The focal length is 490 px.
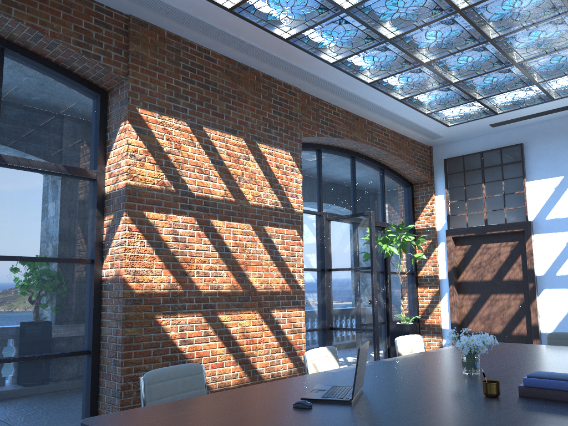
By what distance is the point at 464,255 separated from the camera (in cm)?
851

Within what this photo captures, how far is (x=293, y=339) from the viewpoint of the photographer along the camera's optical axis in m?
5.84

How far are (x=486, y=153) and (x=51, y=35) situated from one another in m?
6.79

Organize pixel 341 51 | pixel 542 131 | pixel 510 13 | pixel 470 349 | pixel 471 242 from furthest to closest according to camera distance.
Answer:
pixel 471 242, pixel 542 131, pixel 341 51, pixel 510 13, pixel 470 349

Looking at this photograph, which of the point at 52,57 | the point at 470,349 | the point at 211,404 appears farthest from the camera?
the point at 52,57

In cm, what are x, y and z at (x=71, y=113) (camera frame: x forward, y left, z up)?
(462, 200, 112)

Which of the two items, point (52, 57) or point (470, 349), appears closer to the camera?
point (470, 349)

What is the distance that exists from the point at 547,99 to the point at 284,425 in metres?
6.60

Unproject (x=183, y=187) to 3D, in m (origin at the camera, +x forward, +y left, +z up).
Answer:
(4.89, 1.00, 0.45)

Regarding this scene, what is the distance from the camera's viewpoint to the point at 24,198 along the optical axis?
4251 millimetres

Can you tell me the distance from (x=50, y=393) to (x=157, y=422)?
2.60 m

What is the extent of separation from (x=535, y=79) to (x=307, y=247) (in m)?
3.65

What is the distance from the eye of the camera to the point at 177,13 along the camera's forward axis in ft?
15.1

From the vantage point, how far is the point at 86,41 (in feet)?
14.2

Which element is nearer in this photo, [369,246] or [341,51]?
[341,51]

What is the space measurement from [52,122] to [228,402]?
326cm

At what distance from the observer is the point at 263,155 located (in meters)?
5.76

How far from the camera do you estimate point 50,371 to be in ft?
14.0

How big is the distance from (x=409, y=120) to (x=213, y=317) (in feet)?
14.8

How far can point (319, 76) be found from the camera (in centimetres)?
601

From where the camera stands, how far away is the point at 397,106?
705 cm

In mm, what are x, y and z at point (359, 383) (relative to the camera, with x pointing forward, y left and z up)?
(2638, -403, -810)

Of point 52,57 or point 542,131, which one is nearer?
point 52,57
